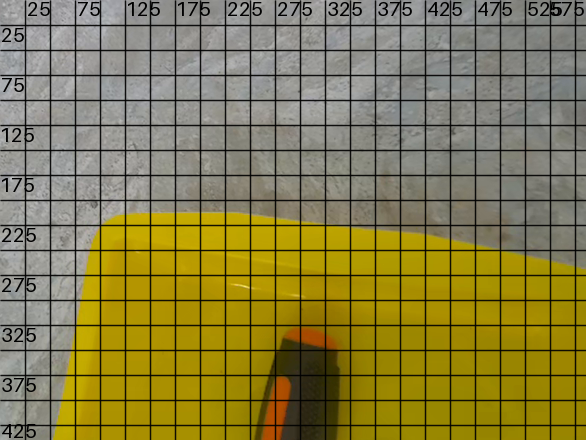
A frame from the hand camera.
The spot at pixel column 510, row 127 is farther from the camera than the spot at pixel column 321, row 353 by 41 millimetres.
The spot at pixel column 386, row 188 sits 266 millimetres from the camera.
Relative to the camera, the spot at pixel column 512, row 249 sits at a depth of 250 millimetres.
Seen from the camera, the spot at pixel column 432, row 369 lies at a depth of 239 millimetres.
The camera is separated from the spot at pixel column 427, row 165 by 265 millimetres.
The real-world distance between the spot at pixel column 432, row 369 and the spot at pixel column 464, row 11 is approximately 162 millimetres.
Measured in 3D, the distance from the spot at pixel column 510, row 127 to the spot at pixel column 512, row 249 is 52 millimetres.
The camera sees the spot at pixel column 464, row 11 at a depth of 280 millimetres.
